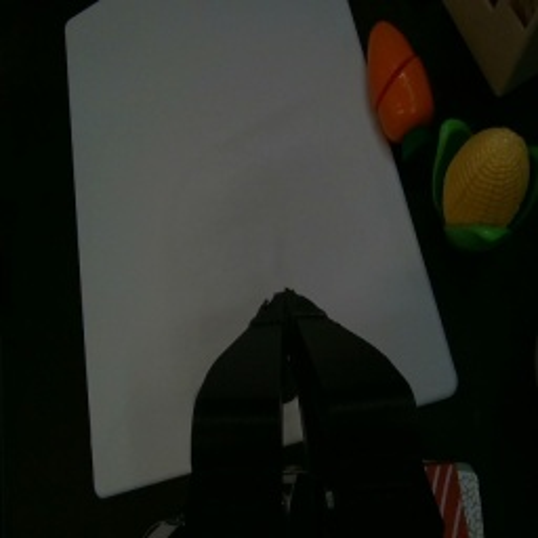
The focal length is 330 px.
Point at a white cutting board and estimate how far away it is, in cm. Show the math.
Position in the image: (230, 156)
Endpoints: (81, 256), (394, 166)
Span in the image = √((394 - 81)² + (256 - 166)²) = 326 px
Actual span ≈ 27.7 cm
Depth = focal length × actual span / span in the image = 330 × 27.7 / 326 = 28.0 cm
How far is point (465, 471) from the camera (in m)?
0.18
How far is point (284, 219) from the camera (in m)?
0.26
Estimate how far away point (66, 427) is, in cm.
27.2
